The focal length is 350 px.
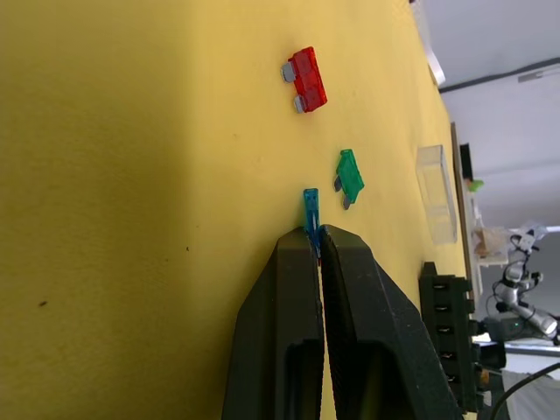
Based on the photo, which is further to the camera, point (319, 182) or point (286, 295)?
point (319, 182)

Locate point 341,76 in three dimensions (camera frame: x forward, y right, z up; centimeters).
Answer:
(15.6, 3.0, 5.8)

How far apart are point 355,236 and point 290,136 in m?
0.04

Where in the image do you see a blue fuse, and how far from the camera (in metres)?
[310,209], 0.108 metres

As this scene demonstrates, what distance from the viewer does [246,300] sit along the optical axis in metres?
0.07

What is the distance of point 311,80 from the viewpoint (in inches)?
4.55

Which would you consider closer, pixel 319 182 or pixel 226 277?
pixel 226 277

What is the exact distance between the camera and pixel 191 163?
0.07 m

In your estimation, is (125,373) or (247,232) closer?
(125,373)

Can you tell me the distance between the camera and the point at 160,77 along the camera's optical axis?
6.8cm

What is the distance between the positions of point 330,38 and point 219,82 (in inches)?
3.45

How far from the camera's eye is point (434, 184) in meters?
0.30

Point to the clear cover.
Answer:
(437, 192)

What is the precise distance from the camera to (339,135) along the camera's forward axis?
0.15m

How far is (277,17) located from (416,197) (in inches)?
8.65

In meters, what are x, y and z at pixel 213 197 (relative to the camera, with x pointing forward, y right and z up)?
(0.076, -0.014, 0.002)

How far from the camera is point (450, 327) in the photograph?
234 millimetres

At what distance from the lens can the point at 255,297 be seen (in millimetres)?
74

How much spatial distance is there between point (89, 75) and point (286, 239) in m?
0.06
